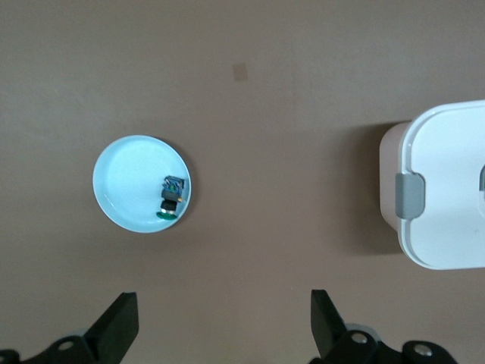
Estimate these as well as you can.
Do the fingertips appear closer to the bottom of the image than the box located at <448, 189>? yes
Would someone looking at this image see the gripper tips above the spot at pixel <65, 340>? yes
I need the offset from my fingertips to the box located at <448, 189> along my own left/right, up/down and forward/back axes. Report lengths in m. 0.289 m to the right, then 0.035 m up, then 0.239 m forward
